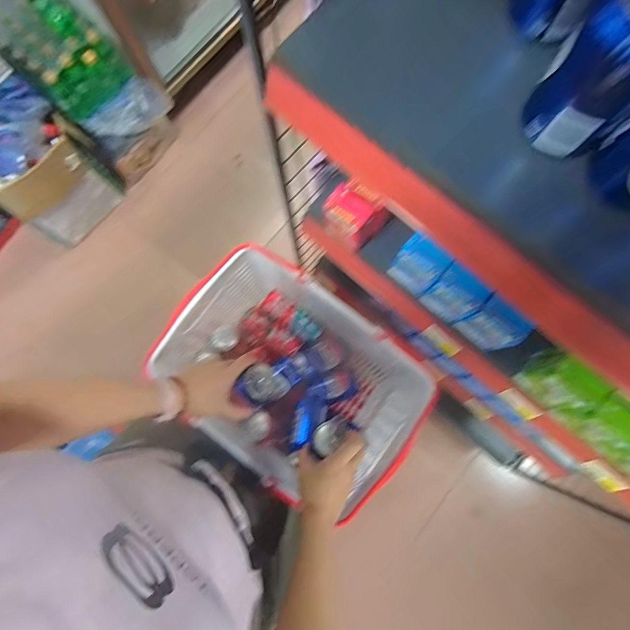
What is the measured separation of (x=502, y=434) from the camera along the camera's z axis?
1209 mm

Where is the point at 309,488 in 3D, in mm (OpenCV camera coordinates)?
(-8, 238, 532)

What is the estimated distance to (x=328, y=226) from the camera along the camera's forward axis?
64.1 cm

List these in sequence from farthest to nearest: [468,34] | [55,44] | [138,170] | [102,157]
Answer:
[138,170] → [102,157] → [55,44] → [468,34]

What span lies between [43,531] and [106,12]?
153.9 cm

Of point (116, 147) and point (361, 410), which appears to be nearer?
point (361, 410)

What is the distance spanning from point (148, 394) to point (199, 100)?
140.1 centimetres

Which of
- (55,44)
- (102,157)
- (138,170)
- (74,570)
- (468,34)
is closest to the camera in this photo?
(74,570)

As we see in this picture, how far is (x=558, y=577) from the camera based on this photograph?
148.5 cm

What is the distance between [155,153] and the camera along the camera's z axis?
57.59 inches

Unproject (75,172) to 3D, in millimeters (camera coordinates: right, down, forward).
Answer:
(-764, -454, 1241)

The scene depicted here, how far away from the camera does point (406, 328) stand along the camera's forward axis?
85.4 cm

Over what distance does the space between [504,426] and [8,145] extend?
1658 millimetres

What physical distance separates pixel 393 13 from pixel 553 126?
0.954ft

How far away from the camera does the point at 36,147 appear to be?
44.54 inches

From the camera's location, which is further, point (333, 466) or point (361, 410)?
point (361, 410)

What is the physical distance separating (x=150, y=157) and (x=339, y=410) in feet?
3.959

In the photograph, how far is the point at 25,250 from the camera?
56.86 inches

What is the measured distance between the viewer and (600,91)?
0.260m

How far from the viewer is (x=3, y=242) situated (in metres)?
1.469

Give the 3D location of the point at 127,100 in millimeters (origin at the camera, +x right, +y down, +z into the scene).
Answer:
(-598, -682, 1241)

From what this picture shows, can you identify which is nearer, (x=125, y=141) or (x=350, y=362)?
(x=350, y=362)

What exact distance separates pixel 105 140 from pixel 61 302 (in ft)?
2.044
